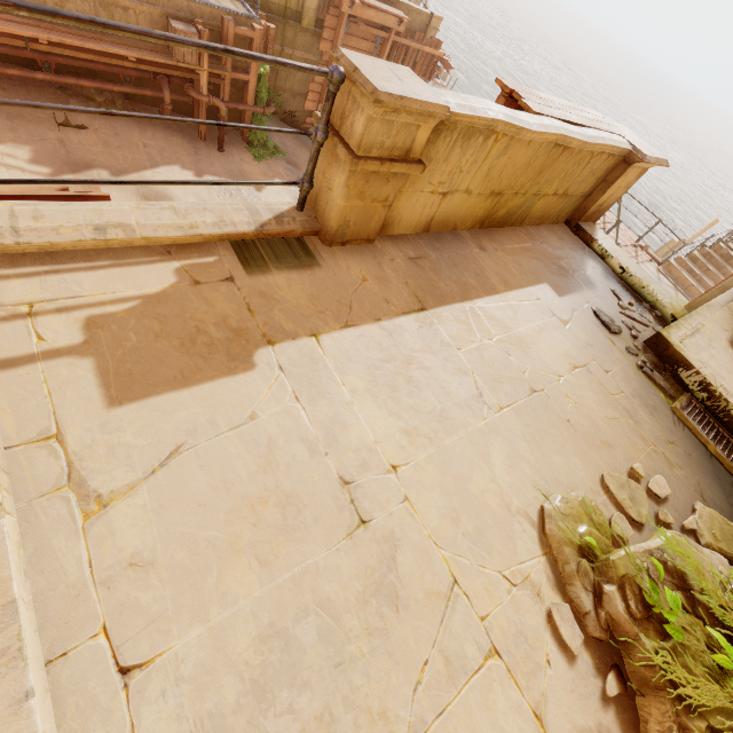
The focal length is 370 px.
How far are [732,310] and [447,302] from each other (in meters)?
5.20

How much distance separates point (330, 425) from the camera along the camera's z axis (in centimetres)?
210

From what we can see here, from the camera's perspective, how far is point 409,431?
2287mm

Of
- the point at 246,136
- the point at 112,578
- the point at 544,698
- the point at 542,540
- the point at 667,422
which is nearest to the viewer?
the point at 112,578

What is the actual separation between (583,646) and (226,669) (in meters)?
1.79

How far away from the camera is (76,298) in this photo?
6.44 ft

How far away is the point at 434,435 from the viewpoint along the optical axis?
2.34 metres

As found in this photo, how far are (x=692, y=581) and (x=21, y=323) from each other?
13.1 ft

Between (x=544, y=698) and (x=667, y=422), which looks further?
(x=667, y=422)

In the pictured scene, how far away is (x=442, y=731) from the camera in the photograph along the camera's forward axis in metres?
1.51

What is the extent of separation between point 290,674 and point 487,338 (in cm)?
259

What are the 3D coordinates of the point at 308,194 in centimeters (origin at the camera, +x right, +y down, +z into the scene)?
(-44, -132, 281)

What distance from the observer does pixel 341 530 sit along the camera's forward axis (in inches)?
71.0

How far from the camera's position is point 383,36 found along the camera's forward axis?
12977 mm

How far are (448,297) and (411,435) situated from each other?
1.50m

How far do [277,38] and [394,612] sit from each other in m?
15.7

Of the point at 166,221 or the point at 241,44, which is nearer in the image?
the point at 166,221

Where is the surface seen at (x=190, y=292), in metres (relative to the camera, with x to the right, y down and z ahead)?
(-1.08, -0.46, 2.26)

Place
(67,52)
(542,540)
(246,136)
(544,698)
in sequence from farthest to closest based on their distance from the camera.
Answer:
(246,136), (67,52), (542,540), (544,698)

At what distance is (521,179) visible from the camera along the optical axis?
3848 mm

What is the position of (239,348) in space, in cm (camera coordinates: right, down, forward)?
(-75, -10, 216)

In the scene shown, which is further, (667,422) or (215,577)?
(667,422)

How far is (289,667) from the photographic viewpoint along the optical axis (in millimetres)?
1441
